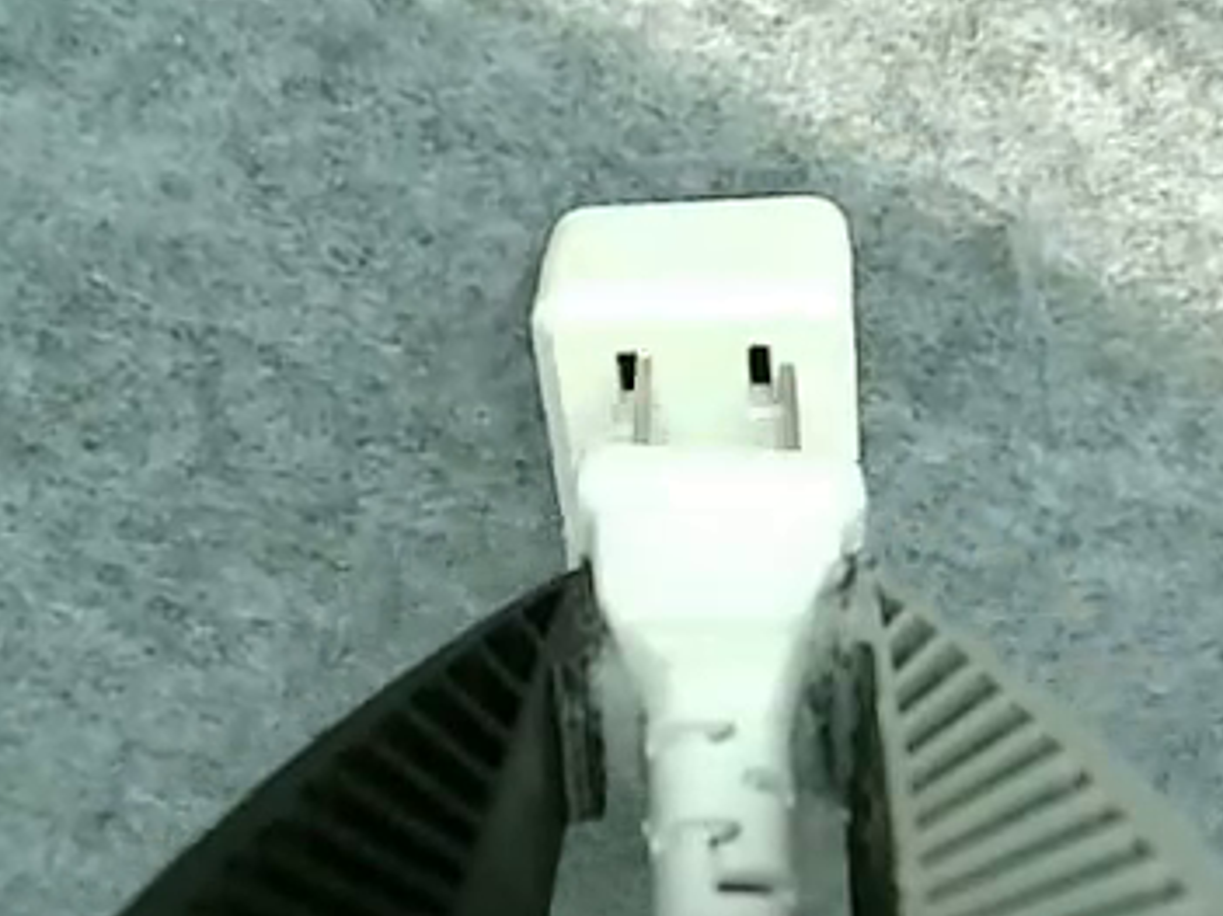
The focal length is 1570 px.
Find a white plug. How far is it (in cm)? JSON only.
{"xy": [719, 562], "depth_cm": 13.0}
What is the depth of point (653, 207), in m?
0.149
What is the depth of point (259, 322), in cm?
16.7
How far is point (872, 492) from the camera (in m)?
0.171
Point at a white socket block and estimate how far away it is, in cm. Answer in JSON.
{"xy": [691, 283], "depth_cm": 13.6}
